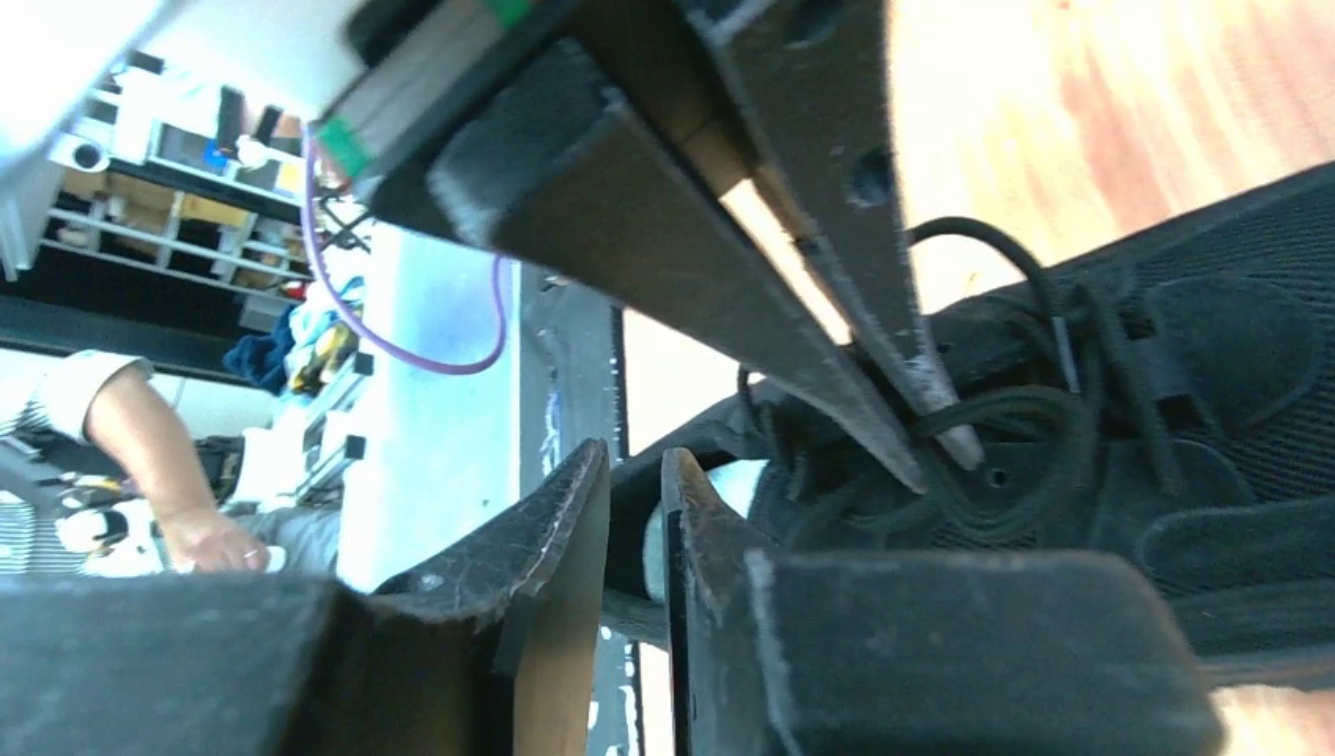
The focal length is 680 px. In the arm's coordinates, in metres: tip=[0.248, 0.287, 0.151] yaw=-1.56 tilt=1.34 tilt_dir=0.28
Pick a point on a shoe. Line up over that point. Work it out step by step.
Shoe: at (1142, 366)
Where the gripper would land: (750, 477)
Error right in the picture ≈ 0.083 m
Error up in the picture ≈ 0.013 m
Picture right, in the arm's axes = (cos(yaw), sin(yaw)) = (cos(-1.56), sin(-1.56)) = (0.011, -1.000)
Picture up, in the arm's axes = (-sin(yaw), cos(yaw)) = (1.000, 0.011)
Move = error right × picture right + error up × picture up = 0.083 × (0.011, -1.000) + 0.013 × (1.000, 0.011) = (0.014, -0.083) m
Target = tip + move = (0.248, 0.287) + (0.014, -0.083) = (0.262, 0.204) m
Distance to move = √(0.014² + (-0.083)²) = 0.084 m
Lined up before moving (within 0.02 m)? 0.084 ≥ 0.02, so no
